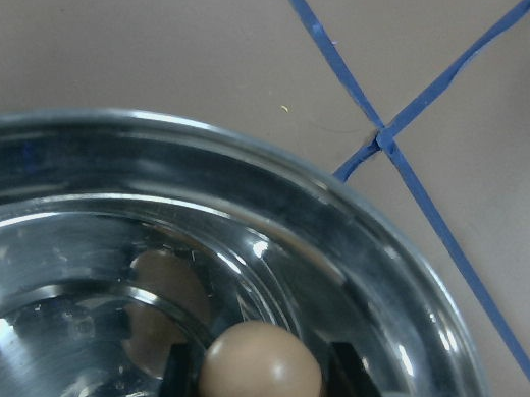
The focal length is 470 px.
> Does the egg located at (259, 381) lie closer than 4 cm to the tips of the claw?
Yes.
